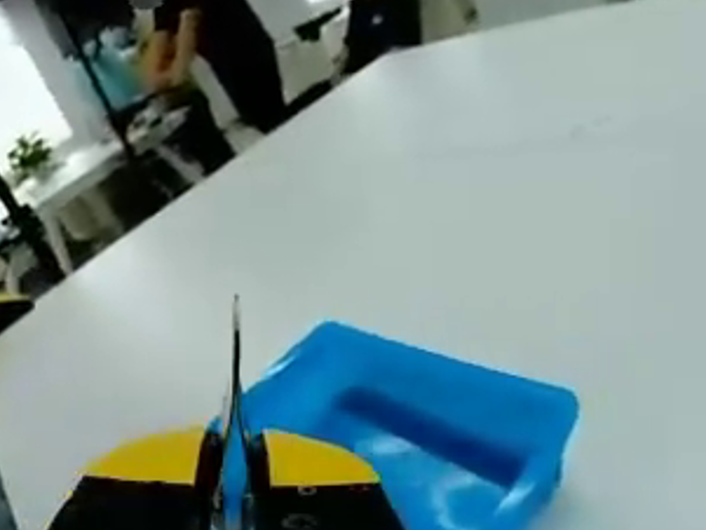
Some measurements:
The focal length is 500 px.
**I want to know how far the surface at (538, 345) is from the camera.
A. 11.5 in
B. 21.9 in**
A

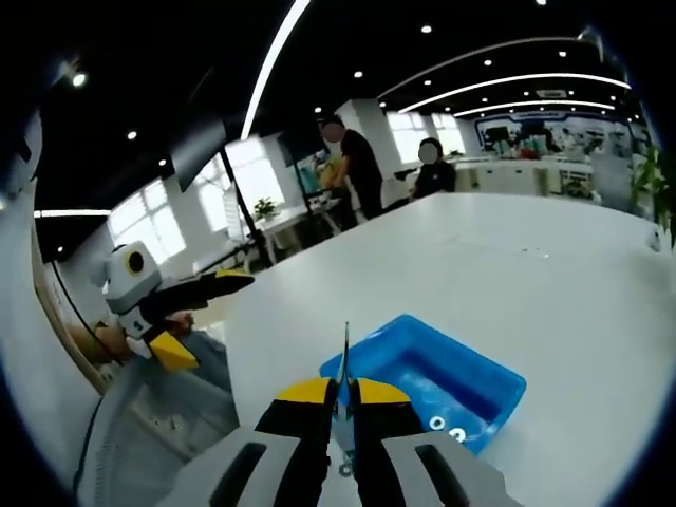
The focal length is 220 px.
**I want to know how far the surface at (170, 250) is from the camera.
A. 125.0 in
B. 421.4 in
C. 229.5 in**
A

